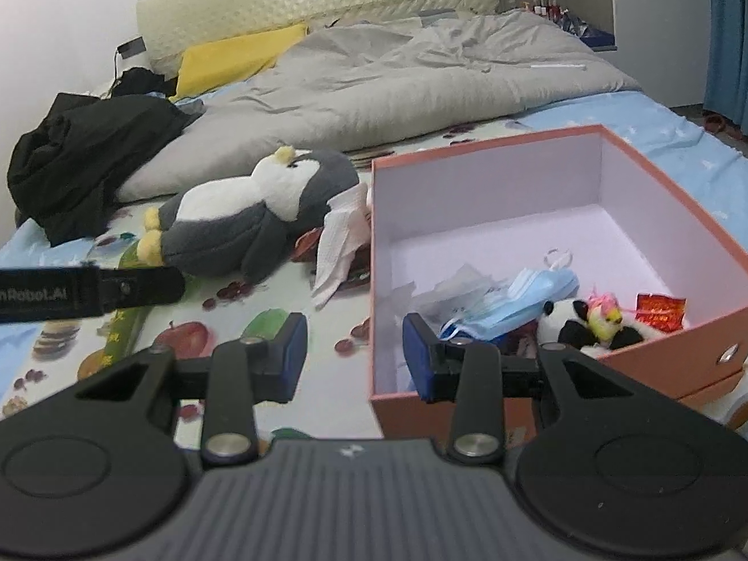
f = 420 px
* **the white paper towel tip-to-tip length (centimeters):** 13.9
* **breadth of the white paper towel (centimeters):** 4.9
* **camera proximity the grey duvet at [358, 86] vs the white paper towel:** white paper towel
